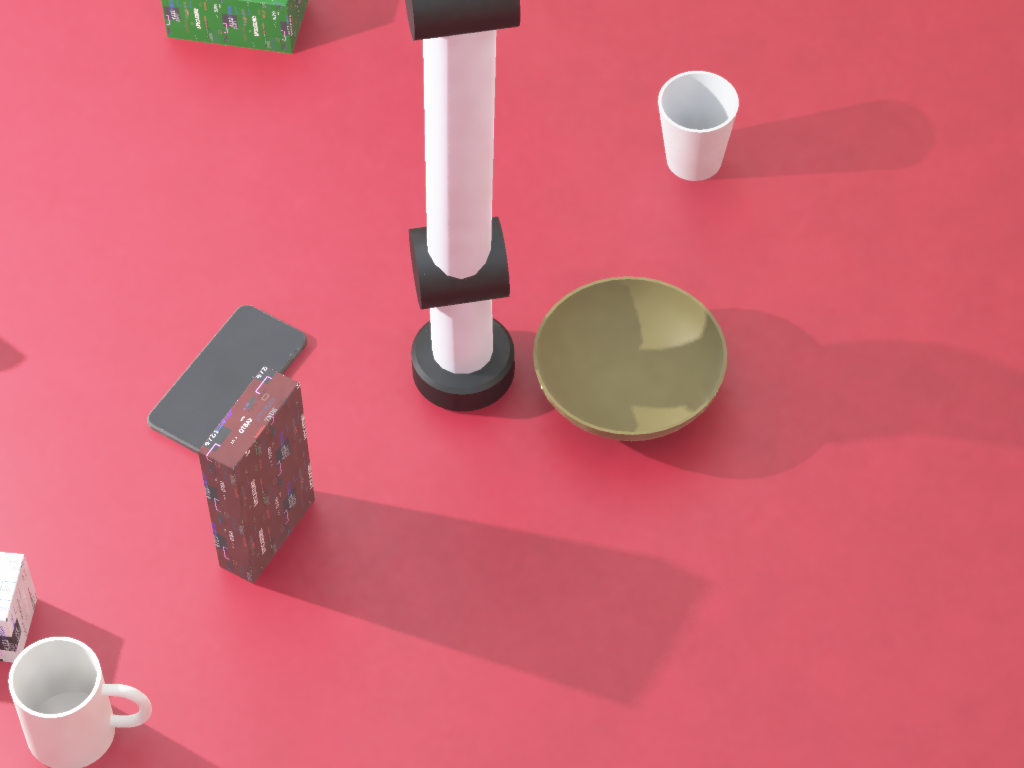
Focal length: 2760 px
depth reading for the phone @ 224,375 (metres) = 2.48
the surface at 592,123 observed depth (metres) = 2.66
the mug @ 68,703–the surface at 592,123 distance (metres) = 0.77
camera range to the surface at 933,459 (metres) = 2.43
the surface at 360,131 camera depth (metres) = 2.65
